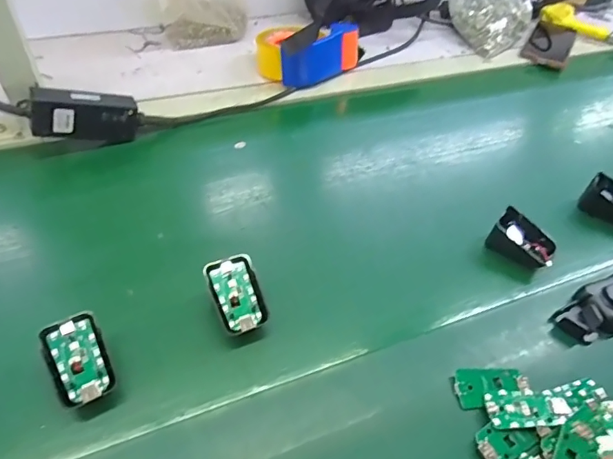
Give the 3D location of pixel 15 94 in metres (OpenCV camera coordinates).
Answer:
(-0.338, -0.157, 0.541)

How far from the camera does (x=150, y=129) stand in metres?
0.623

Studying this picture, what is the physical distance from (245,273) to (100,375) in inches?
5.70

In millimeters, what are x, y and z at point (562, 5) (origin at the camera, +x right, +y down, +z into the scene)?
(506, -443, 921)

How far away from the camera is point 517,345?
1.410ft

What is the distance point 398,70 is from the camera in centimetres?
81.7

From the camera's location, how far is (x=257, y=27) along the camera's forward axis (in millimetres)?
870

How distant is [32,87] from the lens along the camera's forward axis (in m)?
0.531

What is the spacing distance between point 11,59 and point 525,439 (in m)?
0.634

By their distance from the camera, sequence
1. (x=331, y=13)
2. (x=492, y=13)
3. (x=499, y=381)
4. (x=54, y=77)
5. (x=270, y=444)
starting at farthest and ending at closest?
(x=331, y=13)
(x=492, y=13)
(x=54, y=77)
(x=499, y=381)
(x=270, y=444)

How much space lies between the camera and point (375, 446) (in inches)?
14.31

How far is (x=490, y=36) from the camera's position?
32.27 inches

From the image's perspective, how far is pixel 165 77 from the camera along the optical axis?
2.280 ft

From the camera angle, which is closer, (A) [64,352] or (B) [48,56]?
(A) [64,352]

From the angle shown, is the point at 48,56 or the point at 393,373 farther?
the point at 48,56

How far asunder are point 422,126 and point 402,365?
49.3 centimetres

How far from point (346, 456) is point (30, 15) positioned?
774 mm

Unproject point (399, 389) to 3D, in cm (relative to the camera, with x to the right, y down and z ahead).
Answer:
(7.9, 13.5, 39.5)

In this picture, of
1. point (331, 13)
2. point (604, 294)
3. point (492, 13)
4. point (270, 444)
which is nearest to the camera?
point (270, 444)

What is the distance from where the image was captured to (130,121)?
576 mm

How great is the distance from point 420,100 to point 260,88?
0.907 feet

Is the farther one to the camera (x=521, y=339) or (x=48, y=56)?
(x=48, y=56)

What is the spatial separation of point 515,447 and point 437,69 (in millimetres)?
641
